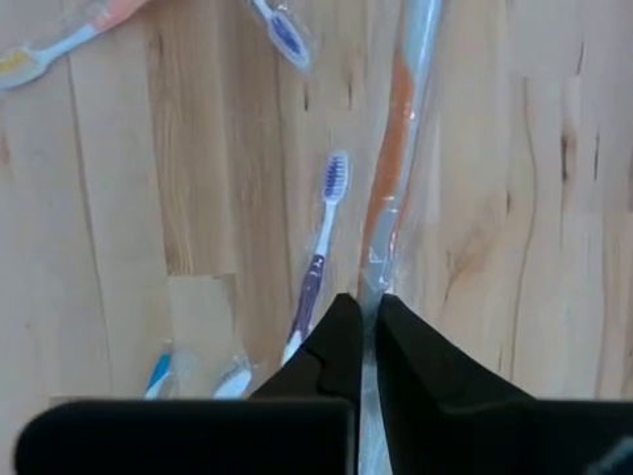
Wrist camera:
| lens-to-point at <596, 250> distance | 27.7 cm |
| the point at <241, 111> z distance from camera | 26.0 cm |
| the purple toothbrush seen at <315, 264> z distance from camera | 27.0 cm |
| the point at <139, 345> depth from viewpoint | 28.4 cm |
| the point at <511, 247> depth (from camera) | 27.6 cm |
| distance from camera to the point at <530, 160> | 26.7 cm |
| the point at <483, 290> z distance from camera | 28.1 cm |
